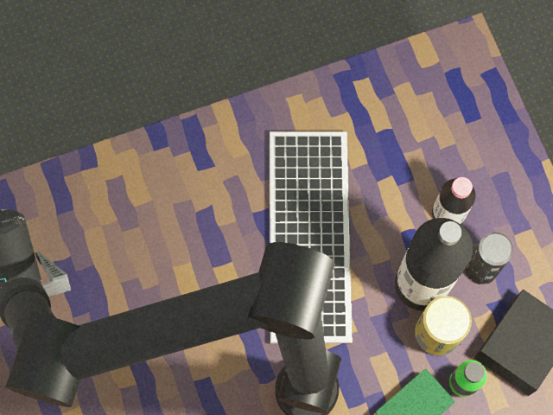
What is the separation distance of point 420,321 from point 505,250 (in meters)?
0.17

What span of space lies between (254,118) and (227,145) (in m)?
0.07

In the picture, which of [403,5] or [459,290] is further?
[403,5]

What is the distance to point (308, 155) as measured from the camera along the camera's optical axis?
199.5 cm

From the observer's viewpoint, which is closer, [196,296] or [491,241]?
[196,296]

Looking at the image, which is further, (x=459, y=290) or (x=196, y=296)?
(x=459, y=290)

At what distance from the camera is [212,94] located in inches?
114.07

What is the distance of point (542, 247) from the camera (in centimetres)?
196.8

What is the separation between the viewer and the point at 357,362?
1.91m

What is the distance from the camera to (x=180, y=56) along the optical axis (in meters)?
2.93

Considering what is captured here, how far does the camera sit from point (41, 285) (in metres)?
1.46

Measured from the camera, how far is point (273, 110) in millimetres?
2033

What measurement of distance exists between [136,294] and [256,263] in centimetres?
20.0

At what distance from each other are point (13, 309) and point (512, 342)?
818mm

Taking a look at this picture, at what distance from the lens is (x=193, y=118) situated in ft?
6.65

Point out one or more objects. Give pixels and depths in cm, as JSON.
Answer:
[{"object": "keyboard", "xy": [314, 212], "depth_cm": 196.3}]

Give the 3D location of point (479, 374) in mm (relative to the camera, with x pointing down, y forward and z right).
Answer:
(252, 1801, 305)

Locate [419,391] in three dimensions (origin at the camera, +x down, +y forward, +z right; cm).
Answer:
(28.5, 185.7, 22.2)
